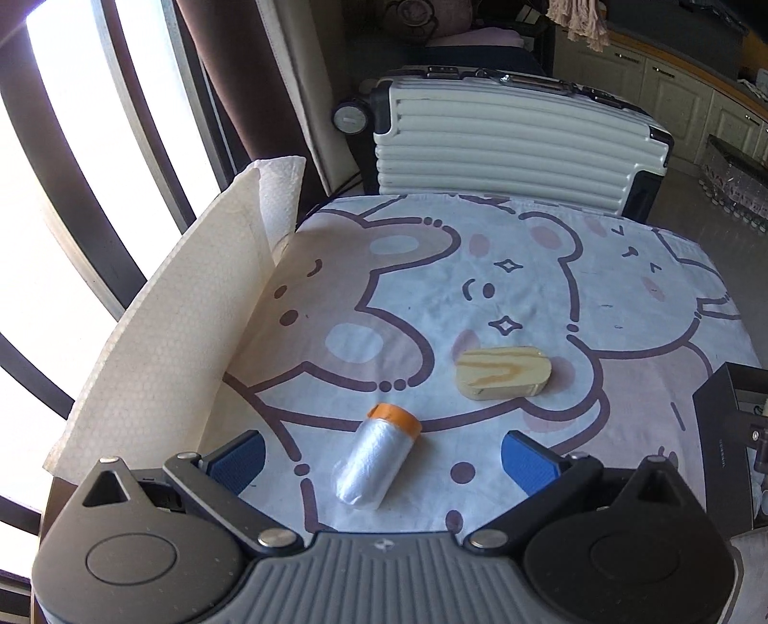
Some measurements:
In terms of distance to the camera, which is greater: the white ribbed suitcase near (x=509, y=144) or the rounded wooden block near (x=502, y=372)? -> The white ribbed suitcase
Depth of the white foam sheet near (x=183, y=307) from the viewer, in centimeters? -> 29.8 centimeters
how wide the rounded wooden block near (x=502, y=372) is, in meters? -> 0.051 meters
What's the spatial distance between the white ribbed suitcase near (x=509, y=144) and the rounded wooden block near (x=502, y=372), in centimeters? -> 35.4 centimeters
